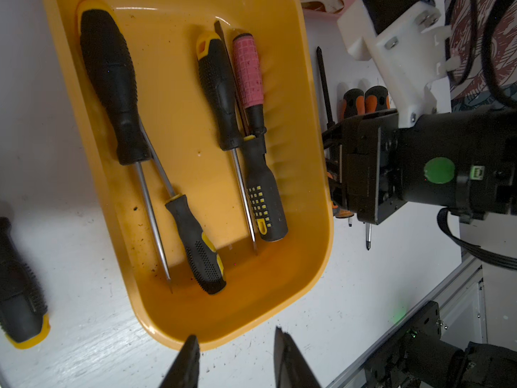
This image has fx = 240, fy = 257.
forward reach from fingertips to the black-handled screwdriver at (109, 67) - 10.9 cm.
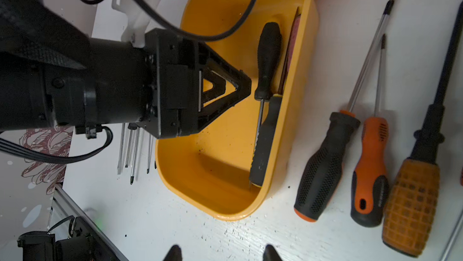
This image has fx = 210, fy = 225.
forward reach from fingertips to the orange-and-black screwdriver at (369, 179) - 7.6 cm.
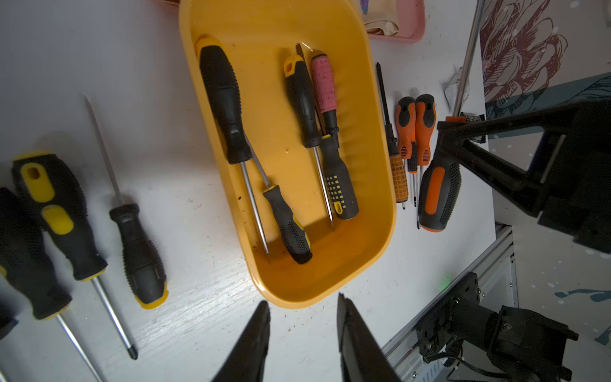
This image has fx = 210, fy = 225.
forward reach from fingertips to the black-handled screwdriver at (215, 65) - 12.9 cm.
